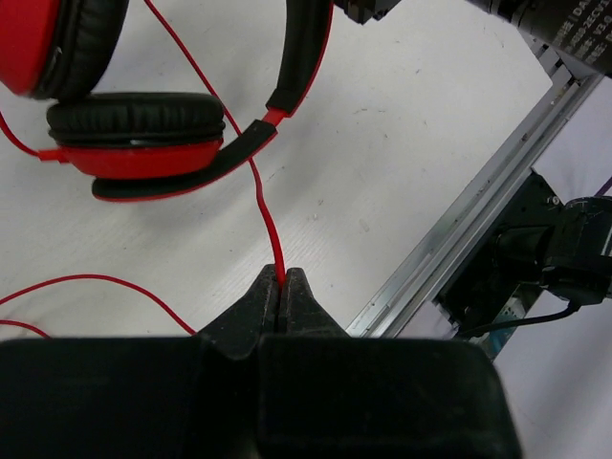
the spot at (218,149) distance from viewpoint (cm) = 21.2
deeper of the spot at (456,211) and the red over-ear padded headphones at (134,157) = spot at (456,211)
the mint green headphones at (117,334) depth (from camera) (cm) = Not in this picture.
